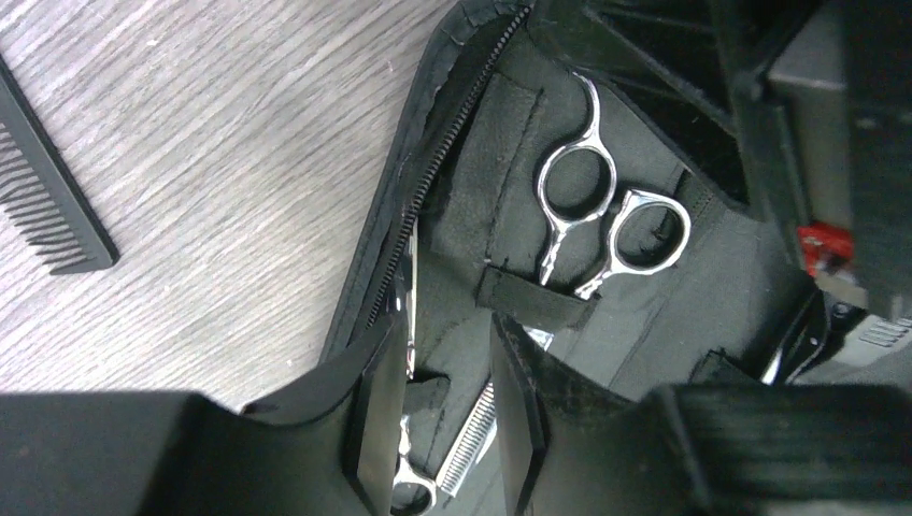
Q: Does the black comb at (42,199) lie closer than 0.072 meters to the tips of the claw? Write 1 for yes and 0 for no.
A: 0
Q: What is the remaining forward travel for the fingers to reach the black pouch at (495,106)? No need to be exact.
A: 4 centimeters
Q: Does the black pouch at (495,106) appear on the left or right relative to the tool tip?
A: Right
